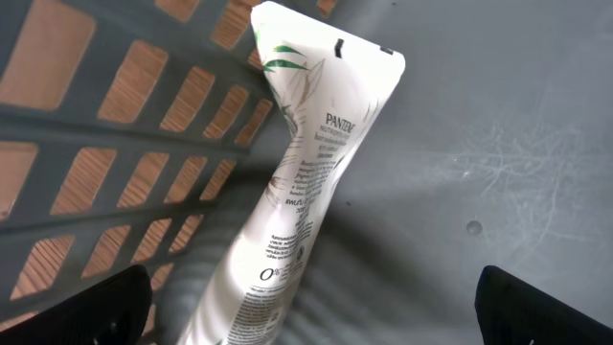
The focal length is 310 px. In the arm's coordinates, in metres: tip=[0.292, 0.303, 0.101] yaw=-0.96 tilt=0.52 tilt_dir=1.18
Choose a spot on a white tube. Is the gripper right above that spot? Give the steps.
White tube: pixel (306, 182)
Going straight down, the gripper lands at: (347, 231)
Error right in the image ≈ -0.007 m
Error up in the image ≈ 0.030 m
Image right, in the arm's axes = (cos(yaw), sin(yaw)) = (cos(-0.96), sin(-0.96)) = (0.574, -0.819)
Image up, in the arm's axes = (-sin(yaw), cos(yaw)) = (0.819, 0.574)
Move = error right * image right + error up * image up = -0.007 * (0.574, -0.819) + 0.030 * (0.819, 0.574) = (0.021, 0.023) m
Goal = tip + move = (0.292, 0.303) + (0.021, 0.023) = (0.313, 0.326) m
Distance to move = sqrt(0.021^2 + 0.023^2) = 0.031 m
Lined up (within 0.02 m)? 0.031 >= 0.02, so no
